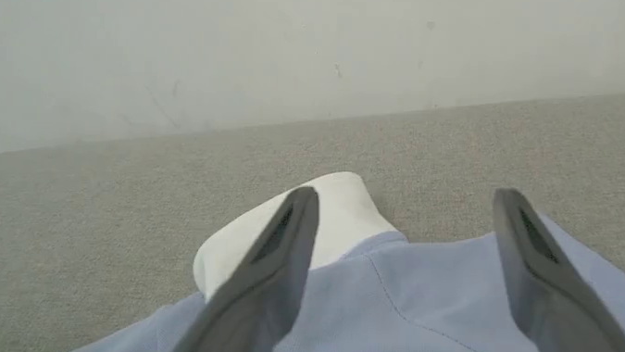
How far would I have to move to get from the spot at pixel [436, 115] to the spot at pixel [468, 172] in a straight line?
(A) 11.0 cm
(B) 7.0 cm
(A)
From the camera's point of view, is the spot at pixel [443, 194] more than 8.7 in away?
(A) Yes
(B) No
(A)
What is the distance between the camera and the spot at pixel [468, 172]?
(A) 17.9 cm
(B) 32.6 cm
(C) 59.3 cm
(B)
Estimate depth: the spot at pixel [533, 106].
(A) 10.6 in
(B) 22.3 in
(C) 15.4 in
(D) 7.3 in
(C)
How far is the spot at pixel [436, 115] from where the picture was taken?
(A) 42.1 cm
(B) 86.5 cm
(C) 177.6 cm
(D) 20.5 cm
(A)
